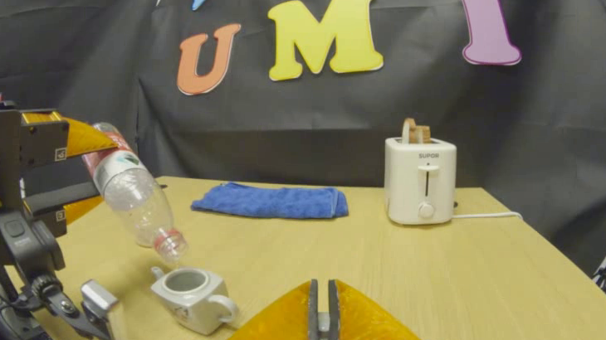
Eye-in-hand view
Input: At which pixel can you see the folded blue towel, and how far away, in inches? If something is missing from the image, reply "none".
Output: <270, 200>, 23.2 inches
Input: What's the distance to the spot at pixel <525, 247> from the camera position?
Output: 11.2 inches
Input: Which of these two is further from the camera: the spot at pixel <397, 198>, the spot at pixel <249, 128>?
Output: the spot at pixel <249, 128>
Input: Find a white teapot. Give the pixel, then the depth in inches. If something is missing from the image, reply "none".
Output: <192, 296>, 7.3 inches
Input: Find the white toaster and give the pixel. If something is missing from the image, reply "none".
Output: <420, 179>
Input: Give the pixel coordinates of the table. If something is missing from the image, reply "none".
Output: <499, 291>
